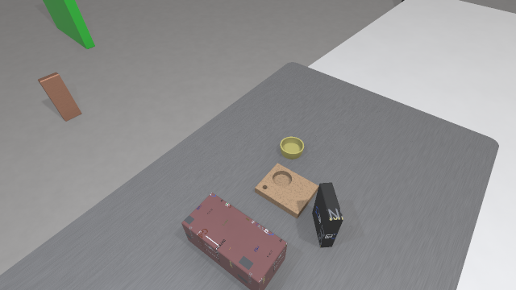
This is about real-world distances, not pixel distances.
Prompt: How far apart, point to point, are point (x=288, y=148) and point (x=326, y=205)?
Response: Roughly 16 centimetres

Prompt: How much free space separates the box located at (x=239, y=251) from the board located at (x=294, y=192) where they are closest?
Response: Roughly 5 centimetres

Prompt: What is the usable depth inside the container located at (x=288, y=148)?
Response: Roughly 1 centimetre

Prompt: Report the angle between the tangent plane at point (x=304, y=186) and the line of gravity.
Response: Roughly 90 degrees

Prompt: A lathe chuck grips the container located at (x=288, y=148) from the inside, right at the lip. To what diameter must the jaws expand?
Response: Roughly 3 centimetres

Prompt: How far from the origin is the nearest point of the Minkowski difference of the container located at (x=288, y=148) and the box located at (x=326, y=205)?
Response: Roughly 9 centimetres

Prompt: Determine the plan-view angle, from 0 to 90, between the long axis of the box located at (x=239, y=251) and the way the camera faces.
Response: Roughly 53 degrees

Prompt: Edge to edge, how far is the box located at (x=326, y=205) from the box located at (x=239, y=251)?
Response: Roughly 5 centimetres

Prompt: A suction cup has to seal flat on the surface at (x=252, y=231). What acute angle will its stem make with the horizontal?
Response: Roughly 90 degrees

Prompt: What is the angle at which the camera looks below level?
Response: Roughly 47 degrees

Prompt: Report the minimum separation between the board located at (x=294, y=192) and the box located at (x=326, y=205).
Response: Roughly 1 centimetre

